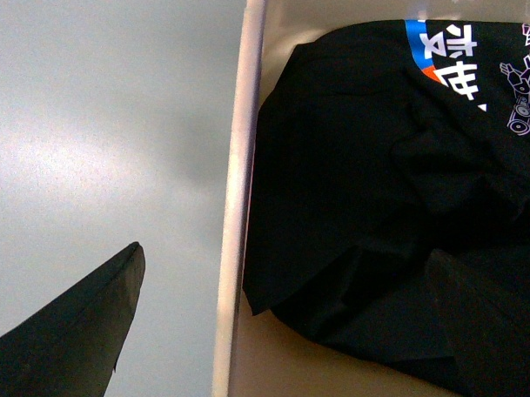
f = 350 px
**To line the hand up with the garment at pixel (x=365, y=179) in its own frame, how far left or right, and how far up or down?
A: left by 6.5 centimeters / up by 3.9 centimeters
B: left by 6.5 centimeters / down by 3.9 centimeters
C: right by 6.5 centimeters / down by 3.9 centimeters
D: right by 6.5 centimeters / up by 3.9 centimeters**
C: right by 6.5 centimeters / down by 3.9 centimeters

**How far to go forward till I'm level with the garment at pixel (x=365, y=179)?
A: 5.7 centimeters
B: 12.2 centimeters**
B: 12.2 centimeters

